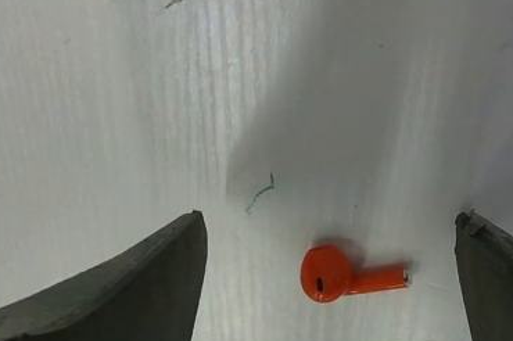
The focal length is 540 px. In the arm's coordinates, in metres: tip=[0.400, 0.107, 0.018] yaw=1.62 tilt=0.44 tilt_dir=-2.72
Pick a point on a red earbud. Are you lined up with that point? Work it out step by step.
Red earbud: at (329, 275)
Spot straight below the gripper: (334, 209)
Gap right in the picture ≈ -0.001 m
Gap up in the picture ≈ -0.020 m
Picture right, in the arm's axes = (cos(yaw), sin(yaw)) = (cos(1.62), sin(1.62)) = (-0.049, 0.999)
Picture up, in the arm's axes = (-sin(yaw), cos(yaw)) = (-0.999, -0.049)
Move = gap right * picture right + gap up * picture up = -0.001 * (-0.049, 0.999) + (-0.020) * (-0.999, -0.049) = (0.020, 0.000) m
Target = tip + move = (0.400, 0.107) + (0.020, 0.000) = (0.420, 0.107) m
Distance to move = sqrt(0.020^2 + 0.000^2) = 0.02000 m
Lined up (within 0.02 m)? 0.02000 >= 0.02, so no
